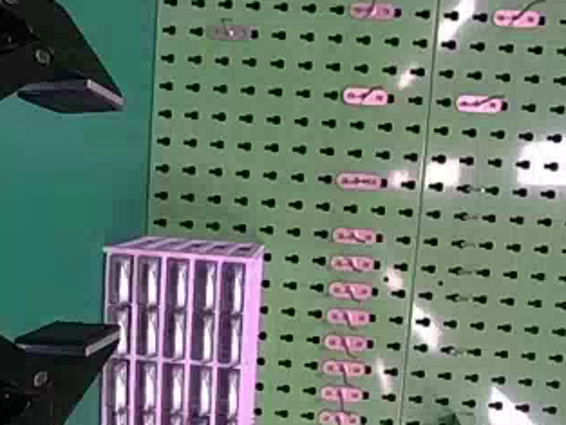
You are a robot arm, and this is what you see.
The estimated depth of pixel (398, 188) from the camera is 69.2 cm.
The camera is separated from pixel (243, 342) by 57.3 cm.
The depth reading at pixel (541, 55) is 66.2 cm.
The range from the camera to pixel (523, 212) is 68.0 cm.
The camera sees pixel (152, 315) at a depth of 57.3 cm.
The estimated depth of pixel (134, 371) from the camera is 58.3 cm.
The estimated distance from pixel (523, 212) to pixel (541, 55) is 27.4 cm.
